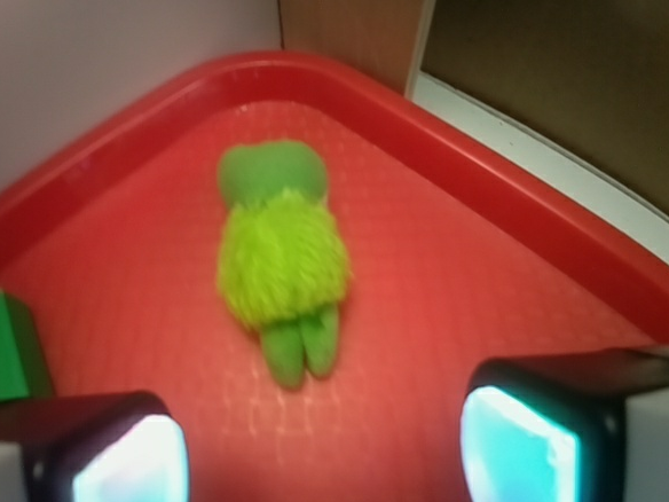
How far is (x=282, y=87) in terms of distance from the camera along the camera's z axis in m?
0.174

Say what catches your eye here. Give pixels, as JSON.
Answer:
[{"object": "red tray", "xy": [518, 281]}, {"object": "green animal", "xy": [282, 263]}]

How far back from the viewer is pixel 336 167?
0.526 ft

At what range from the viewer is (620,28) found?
5.04 inches

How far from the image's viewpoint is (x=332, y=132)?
0.556ft

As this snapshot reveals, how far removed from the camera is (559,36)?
0.145 meters

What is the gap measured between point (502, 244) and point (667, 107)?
83mm

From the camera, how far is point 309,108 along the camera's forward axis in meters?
0.176

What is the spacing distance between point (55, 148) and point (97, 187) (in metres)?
0.022

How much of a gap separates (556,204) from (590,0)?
7.8 centimetres

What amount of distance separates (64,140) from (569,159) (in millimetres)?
219

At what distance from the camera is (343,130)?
0.558 ft

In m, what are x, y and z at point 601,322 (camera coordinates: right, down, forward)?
(0.095, 0.025, 0.129)

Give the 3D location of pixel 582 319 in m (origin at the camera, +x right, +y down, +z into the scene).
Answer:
(0.088, 0.024, 0.130)

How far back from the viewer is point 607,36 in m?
0.133
